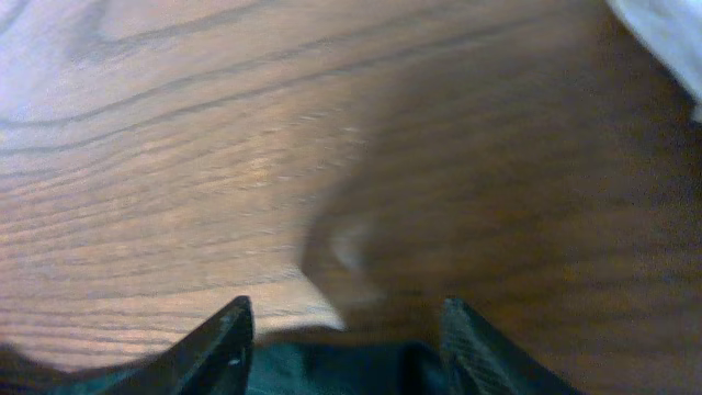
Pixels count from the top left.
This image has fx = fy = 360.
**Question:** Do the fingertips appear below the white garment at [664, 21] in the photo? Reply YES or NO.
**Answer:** YES

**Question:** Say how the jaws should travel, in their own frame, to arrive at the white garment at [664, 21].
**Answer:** 6.4 cm right, 7.3 cm up, 0.8 cm forward

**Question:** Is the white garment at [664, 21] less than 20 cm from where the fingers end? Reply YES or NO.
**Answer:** YES

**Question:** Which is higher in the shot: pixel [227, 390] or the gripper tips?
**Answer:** the gripper tips

